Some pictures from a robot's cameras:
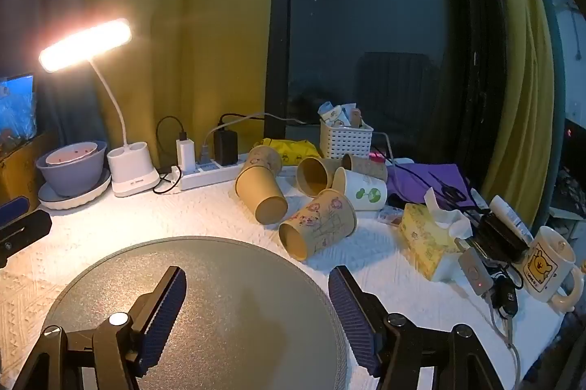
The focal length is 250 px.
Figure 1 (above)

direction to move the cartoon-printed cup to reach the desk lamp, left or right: left
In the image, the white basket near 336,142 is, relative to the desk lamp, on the right.
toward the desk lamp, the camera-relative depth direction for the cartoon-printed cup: farther
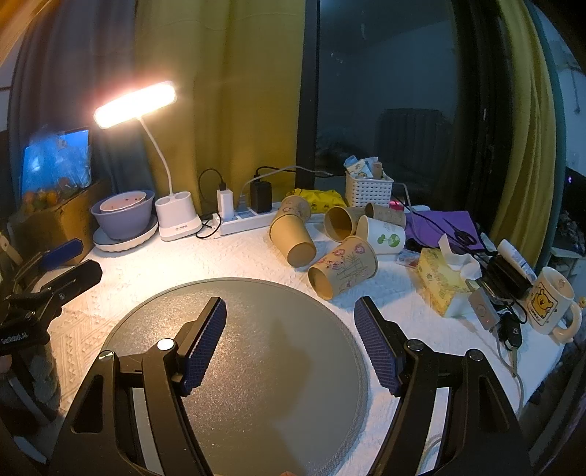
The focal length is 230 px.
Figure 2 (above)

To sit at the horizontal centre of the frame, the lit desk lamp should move right.
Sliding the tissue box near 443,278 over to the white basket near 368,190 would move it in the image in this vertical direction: up.
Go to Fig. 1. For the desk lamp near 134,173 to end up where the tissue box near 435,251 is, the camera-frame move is 18.9 inches to the right, 4.7 inches down and 9.1 inches back.
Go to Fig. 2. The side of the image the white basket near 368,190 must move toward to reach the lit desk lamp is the left.
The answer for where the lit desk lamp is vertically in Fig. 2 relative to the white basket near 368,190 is up.
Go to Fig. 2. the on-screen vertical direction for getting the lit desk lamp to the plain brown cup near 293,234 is down
